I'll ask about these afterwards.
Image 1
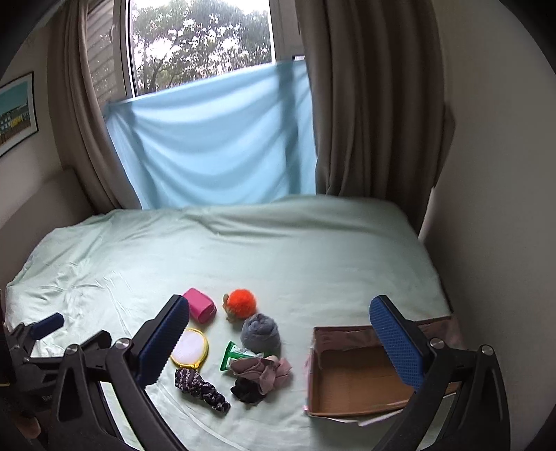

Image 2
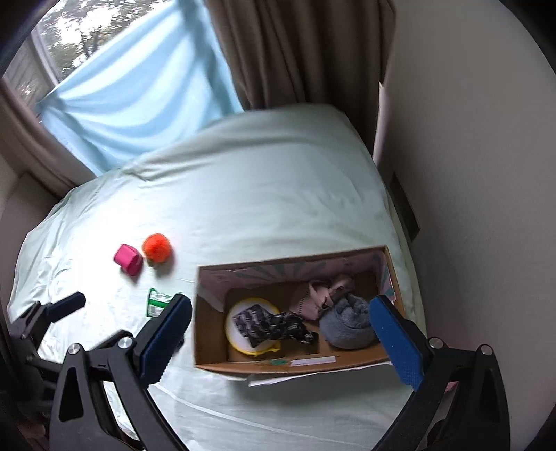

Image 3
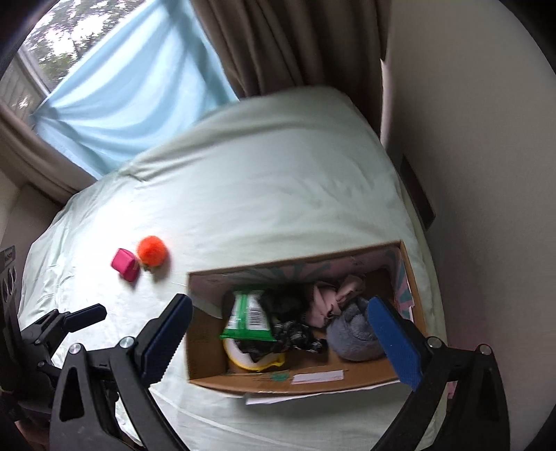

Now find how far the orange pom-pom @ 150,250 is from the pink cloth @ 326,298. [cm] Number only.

36.9

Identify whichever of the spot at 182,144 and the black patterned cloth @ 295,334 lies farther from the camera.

spot at 182,144

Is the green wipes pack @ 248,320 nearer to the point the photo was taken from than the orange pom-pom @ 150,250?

Yes

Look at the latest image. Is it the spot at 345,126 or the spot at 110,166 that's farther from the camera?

spot at 110,166

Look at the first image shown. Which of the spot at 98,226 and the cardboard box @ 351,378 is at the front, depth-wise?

cardboard box @ 351,378

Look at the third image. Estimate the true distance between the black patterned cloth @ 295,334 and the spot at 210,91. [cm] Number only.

93.2

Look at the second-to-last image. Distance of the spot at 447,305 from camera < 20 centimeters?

No

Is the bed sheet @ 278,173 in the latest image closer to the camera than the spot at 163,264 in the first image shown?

Yes

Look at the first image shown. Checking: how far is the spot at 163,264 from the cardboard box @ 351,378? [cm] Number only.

65.7

